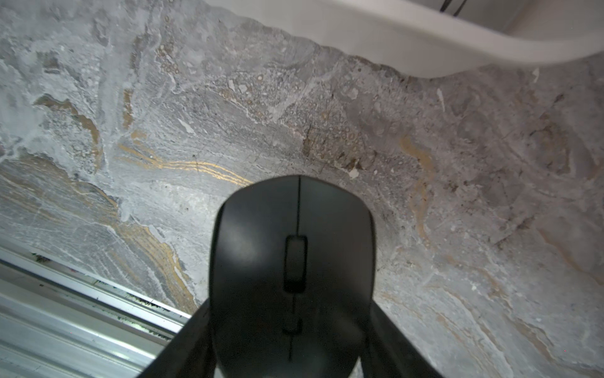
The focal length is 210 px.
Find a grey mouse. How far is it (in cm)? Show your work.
Location: (319, 276)
Endpoints: (209, 275), (374, 278)
Size in pixels = √((374 - 209)² + (278 - 275)²) = 165 px
Real size ≈ 5.8 cm
Distance from the camera = focal length · real size / size in pixels = 210 · 5.8 / 165 = 7.4 cm
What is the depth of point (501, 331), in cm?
15.8
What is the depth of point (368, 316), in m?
0.075
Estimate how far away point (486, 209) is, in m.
0.141
